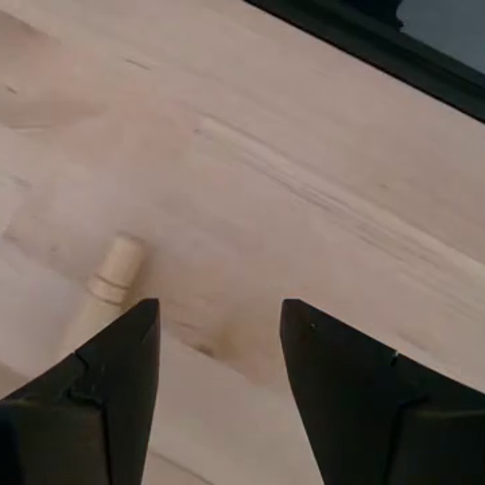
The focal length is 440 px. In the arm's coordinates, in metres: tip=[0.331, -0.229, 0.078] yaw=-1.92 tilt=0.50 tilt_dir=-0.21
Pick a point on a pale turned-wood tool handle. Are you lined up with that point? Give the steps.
Pale turned-wood tool handle: at (109, 283)
Going straight down, the gripper lands at: (222, 318)
Error right in the image: about -0.044 m
Error up in the image: about 0.014 m
Image right, in the arm's axes = (cos(yaw), sin(yaw)) = (cos(-1.92), sin(-1.92)) = (-0.342, -0.940)
Image up, in the arm's axes = (-sin(yaw), cos(yaw)) = (0.940, -0.342)
Move = error right * image right + error up * image up = -0.044 * (-0.342, -0.940) + 0.014 * (0.940, -0.342) = (0.028, 0.037) m
New position = tip + move = (0.331, -0.229) + (0.028, 0.037) = (0.359, -0.192) m
Distance to move = sqrt(0.028^2 + 0.037^2) = 0.046 m
Lined up (within 0.02 m)? 0.046 >= 0.02, so no
